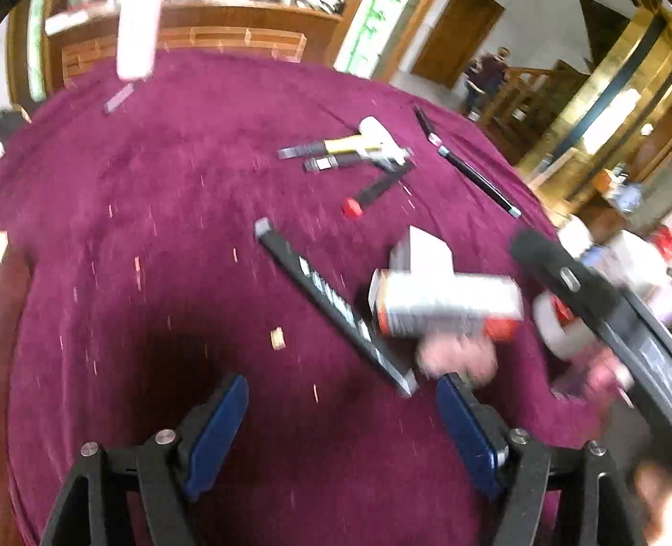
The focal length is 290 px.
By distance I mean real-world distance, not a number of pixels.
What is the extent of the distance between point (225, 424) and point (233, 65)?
1.732 feet

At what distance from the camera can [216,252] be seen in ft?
0.621

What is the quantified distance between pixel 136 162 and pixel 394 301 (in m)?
0.255

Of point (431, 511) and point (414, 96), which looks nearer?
point (431, 511)

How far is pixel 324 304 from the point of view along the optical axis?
181 mm

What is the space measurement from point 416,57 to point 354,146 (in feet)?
15.303

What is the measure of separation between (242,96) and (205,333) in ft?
1.072

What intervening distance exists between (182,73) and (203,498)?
0.520 m

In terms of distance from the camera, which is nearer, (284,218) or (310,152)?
(284,218)

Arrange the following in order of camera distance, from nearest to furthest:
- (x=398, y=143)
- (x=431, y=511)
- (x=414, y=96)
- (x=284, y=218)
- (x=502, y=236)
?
(x=431, y=511) → (x=284, y=218) → (x=502, y=236) → (x=398, y=143) → (x=414, y=96)

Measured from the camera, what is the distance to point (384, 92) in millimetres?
502

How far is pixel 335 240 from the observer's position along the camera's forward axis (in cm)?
22.9

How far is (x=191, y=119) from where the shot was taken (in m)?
0.270

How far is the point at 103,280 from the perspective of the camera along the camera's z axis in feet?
0.486

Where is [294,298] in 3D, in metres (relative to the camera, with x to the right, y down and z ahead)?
(-0.027, 0.016, 0.189)

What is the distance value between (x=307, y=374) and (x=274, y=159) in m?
0.203

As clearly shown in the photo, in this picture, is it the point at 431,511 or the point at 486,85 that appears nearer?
the point at 431,511

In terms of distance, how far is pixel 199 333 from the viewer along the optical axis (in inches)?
6.10

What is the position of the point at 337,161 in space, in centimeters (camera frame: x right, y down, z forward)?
(0.1, -11.3, 28.2)

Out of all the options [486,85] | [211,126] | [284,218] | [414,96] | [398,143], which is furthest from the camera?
[486,85]

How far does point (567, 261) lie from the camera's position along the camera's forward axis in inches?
3.77

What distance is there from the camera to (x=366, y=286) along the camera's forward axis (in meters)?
0.213

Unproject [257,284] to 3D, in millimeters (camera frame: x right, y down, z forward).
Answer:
(-51, 7, 186)
